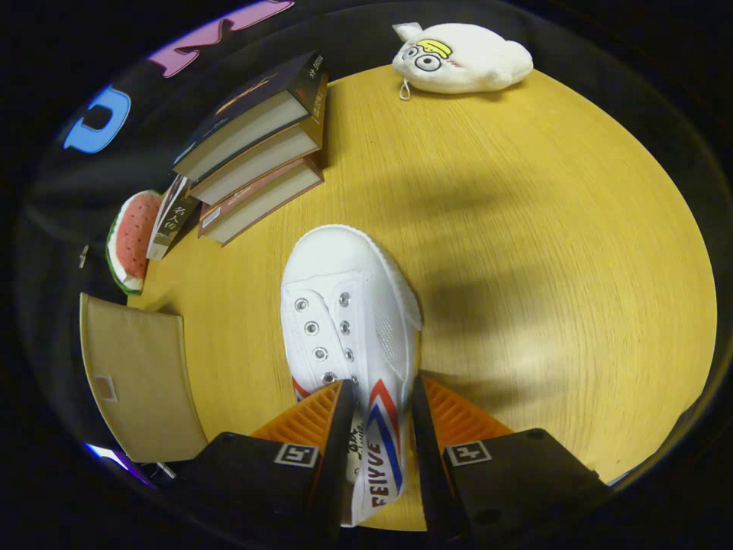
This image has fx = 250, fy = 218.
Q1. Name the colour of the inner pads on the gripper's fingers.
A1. They are orange.

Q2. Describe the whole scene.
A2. A wide-angle view looks down on a yellowish wooden tabletop, where a two-fingered gripper is around a white lace-up style shoe with red and blue stripes. A stack of thick books, a watermelon-slice item and a tan box-like object are on the left, and a white plush toy with a cartoon face lies at the far edge. Dark fabric with large pink and blue letters is visible behind the table.

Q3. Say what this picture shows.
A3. A gripper is positioned around a white canvas shoe on a wooden table, with books, plush items and a tan box-like object nearby.

Q4. Which sits closer to the camera, the white canvas shoe at pixel x=345, y=306 or the surface at x=187, y=401, in this frame?
A4. white canvas shoe at pixel x=345, y=306

Q5. What's the length of the vector from the white canvas shoe at pixel x=345, y=306 to the yellow wooden table at pixel x=537, y=252? I need it in centimetres. No need to be exact.
A5. 14

Q6. How far back from the lens is the yellow wooden table at pixel x=537, y=252? I need it in centimetres. No need to be exact.
A6. 14

